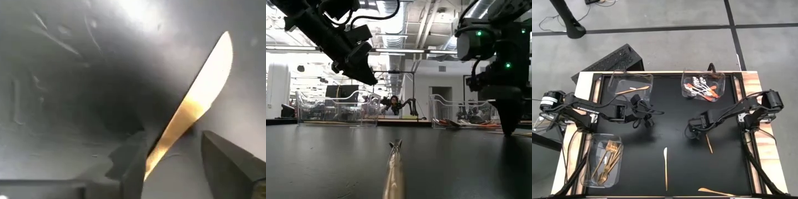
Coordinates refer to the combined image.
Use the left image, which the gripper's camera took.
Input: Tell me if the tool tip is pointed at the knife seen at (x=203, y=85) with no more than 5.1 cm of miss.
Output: yep
